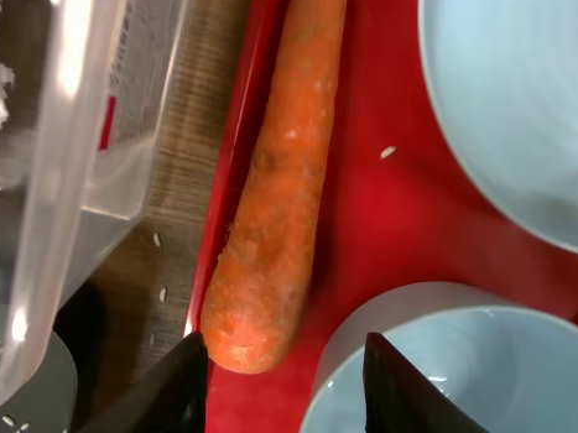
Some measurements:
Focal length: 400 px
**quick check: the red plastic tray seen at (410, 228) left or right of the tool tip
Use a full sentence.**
For alignment with the red plastic tray, the direction of travel is right.

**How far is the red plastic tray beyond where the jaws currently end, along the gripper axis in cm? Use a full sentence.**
Ignoring sideways offset, the red plastic tray is ahead of the fingertips along the gripper's axis by 7.6 centimetres.

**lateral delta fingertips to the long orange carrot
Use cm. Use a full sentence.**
To line the gripper up with the long orange carrot, it needs to move 1.0 centimetres to the left.

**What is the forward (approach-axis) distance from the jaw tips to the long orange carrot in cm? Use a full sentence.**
Along the tool axis, the long orange carrot sits beyond the tool tip by 3.8 centimetres.

